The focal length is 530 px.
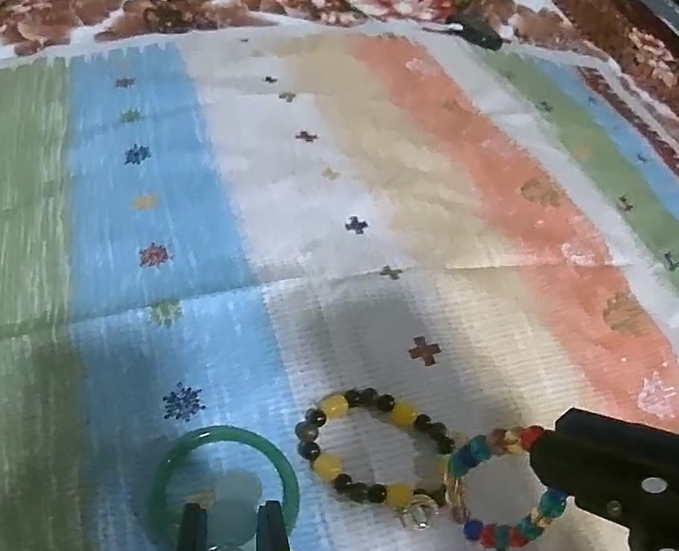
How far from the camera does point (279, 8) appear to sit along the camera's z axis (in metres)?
0.642

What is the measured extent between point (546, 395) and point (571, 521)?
0.266ft

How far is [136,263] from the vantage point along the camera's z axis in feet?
1.055

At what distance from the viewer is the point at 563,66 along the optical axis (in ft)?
2.411

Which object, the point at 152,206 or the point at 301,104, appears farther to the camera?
the point at 301,104

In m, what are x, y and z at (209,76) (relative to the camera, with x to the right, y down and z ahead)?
(-0.119, -0.205, 0.497)

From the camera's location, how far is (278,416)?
267 mm

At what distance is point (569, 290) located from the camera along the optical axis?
1.246ft

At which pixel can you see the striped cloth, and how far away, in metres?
(135,239), 0.336 metres

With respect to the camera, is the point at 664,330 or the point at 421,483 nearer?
the point at 421,483

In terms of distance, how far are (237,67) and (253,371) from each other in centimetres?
36.6

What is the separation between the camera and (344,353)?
0.298 meters

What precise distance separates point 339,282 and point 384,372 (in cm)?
6.7

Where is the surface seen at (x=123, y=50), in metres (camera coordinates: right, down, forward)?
(-0.226, -0.268, 0.527)

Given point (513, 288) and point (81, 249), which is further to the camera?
point (513, 288)

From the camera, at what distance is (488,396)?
11.76 inches

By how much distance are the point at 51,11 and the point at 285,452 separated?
0.662 m

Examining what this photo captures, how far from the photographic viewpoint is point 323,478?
249 millimetres
